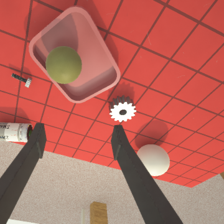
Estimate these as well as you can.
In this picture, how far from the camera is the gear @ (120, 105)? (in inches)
roughly 9 inches
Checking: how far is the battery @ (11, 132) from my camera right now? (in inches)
roughly 9 inches
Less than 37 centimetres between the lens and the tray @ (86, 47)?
yes
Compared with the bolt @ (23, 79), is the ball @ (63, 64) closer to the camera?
yes
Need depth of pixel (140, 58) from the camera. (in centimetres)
roughly 21 centimetres
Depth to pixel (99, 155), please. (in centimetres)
roughly 34 centimetres
